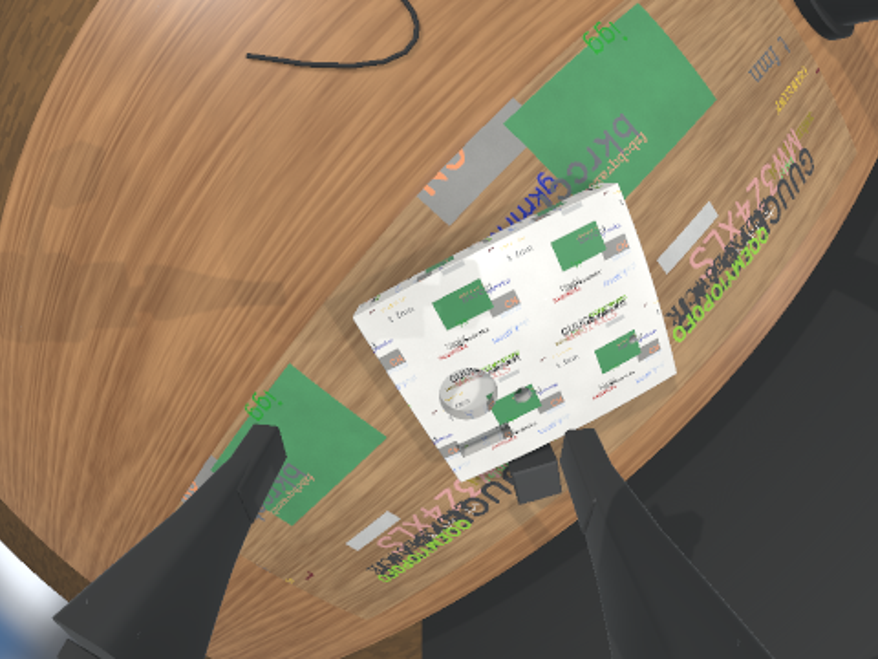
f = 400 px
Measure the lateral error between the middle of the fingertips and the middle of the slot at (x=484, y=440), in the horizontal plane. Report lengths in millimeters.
86
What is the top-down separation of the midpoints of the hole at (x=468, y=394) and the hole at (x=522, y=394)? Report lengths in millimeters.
32
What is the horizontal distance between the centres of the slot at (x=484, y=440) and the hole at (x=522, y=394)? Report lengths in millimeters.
38
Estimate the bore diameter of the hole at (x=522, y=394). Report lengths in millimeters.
10
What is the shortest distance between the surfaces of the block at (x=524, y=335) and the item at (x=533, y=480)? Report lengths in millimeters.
5
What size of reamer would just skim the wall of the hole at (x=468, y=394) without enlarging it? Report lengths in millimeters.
35
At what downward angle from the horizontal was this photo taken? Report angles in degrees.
70
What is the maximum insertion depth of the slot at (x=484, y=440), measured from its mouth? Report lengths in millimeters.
12
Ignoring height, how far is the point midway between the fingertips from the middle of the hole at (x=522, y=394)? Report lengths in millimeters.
74
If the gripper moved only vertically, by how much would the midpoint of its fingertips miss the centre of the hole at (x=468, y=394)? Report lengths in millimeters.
51
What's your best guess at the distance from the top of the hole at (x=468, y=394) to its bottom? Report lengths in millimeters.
11
